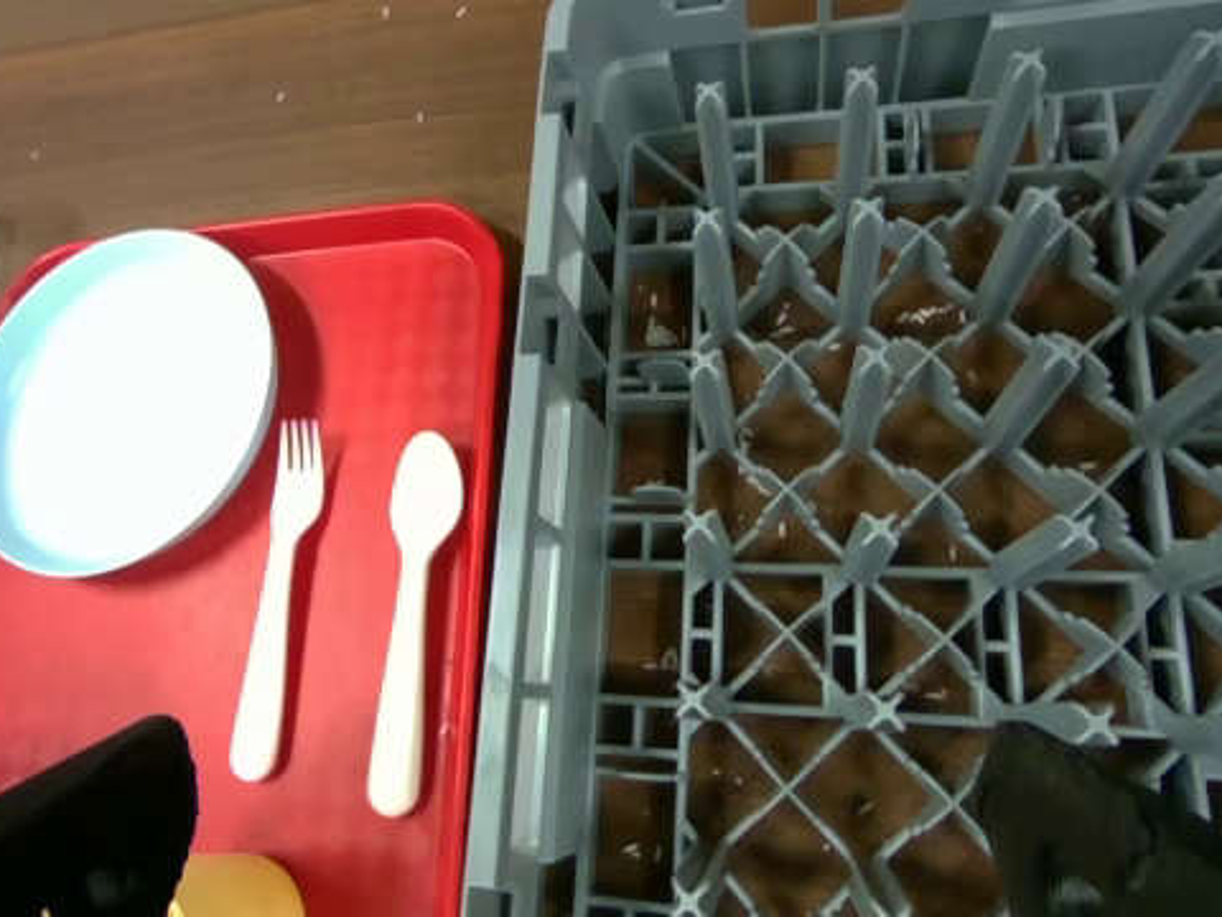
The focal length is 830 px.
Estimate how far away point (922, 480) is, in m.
0.309
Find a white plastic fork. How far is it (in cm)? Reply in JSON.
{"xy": [299, 487], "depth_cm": 38.2}
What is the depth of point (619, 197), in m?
0.377
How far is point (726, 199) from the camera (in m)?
0.349
